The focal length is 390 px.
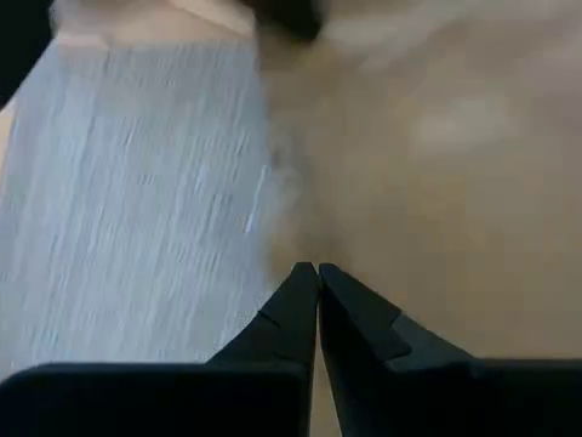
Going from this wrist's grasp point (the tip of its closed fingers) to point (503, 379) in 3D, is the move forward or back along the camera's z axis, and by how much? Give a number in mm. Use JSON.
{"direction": "back", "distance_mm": 75}

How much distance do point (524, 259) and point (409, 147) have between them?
0.179 ft

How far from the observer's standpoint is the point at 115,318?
21.6 cm

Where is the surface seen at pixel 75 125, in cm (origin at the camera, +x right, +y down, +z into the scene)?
(-13.9, -6.0, 25.4)

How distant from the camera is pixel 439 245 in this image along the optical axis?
0.456ft

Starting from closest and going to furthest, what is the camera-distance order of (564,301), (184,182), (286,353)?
(286,353) < (564,301) < (184,182)

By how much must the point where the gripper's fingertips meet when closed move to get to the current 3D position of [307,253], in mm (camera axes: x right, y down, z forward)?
(-4, -4, 55)

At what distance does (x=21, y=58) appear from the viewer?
0.11m

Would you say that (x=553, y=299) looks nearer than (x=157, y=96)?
Yes

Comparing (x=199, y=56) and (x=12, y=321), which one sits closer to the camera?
(x=199, y=56)

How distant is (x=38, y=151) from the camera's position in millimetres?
273

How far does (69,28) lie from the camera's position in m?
0.27

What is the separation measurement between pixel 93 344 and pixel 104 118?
13.3cm

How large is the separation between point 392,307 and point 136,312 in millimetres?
169

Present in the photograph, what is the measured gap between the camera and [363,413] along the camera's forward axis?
67 mm

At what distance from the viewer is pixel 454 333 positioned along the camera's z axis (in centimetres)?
13.4

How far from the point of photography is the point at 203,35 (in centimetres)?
20.6

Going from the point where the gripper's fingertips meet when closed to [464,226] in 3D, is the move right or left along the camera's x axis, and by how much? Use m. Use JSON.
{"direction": "right", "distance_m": 0.049}

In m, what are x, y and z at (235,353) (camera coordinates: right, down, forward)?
(-0.008, 0.021, 0.061)

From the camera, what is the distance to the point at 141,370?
3.4cm

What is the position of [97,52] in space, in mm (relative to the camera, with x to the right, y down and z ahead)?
(-124, -106, 251)

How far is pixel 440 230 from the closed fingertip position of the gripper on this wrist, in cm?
5.4

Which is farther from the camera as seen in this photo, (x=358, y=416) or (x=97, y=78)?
(x=97, y=78)

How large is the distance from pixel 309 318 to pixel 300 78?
0.13 m

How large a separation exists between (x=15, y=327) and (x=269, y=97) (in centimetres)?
23.3

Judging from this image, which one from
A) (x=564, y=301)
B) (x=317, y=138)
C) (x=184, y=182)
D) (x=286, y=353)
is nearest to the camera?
(x=286, y=353)

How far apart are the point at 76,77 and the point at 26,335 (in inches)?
6.82
